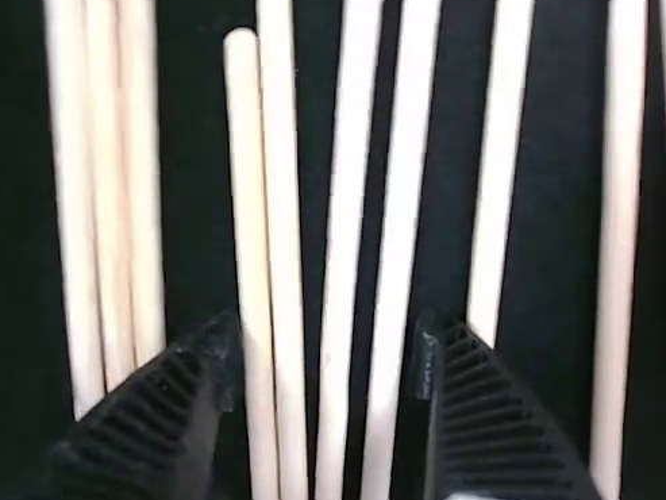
1. closest to cam between point (118, 416) and point (250, 150)?
Options: point (250, 150) | point (118, 416)
point (118, 416)
2. How far off is point (608, 18) from whoever took this picture?
Options: 21.7 centimetres | 11.8 centimetres
11.8 centimetres
3. Depth to point (599, 280), please.
Options: 6.2 centimetres | 27.8 centimetres | 13.2 centimetres
13.2 centimetres
4. Please report the distance between the lens and point (428, 193).
Options: 12.7 centimetres | 58.2 centimetres | 27.1 centimetres
12.7 centimetres
